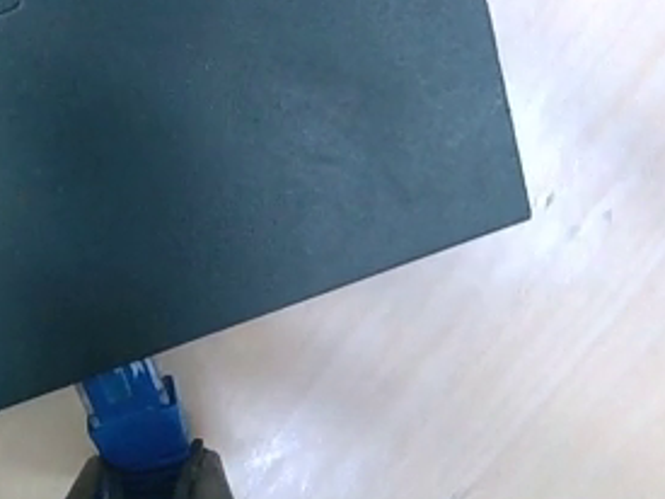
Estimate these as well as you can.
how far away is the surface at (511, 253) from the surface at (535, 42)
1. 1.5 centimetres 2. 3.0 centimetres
2
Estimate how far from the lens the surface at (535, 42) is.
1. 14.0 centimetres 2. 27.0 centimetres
1
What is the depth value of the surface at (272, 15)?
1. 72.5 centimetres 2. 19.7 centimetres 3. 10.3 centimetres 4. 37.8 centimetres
3
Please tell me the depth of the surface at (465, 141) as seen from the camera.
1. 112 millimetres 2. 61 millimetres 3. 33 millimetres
1
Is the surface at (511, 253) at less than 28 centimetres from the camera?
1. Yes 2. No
1
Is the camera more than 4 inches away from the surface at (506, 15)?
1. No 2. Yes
2
